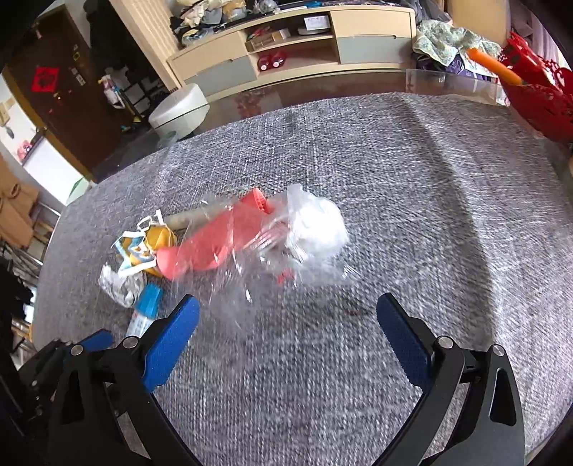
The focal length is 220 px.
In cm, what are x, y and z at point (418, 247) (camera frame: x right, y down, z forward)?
(8.5, 0.7, 12.4)

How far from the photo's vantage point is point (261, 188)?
0.597ft

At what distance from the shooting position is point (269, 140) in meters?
0.213

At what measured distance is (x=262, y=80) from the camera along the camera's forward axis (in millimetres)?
1108

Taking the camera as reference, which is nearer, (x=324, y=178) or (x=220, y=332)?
(x=220, y=332)

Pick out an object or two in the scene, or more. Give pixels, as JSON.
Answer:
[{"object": "clear bag", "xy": [304, 244]}]

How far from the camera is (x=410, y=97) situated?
19.3cm

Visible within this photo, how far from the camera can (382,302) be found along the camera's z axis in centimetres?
10.1

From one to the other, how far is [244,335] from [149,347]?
0.237 ft

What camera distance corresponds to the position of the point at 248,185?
0.188 metres

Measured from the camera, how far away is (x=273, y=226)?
0.372 ft

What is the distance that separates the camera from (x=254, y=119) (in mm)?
240

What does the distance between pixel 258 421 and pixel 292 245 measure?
0.110 metres

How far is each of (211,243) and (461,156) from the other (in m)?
0.222

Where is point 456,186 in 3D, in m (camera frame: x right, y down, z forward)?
(0.133, -0.038, 0.131)

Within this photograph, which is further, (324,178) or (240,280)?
(324,178)

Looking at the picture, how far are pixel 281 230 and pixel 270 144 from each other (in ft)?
0.436

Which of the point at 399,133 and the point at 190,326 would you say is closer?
the point at 190,326
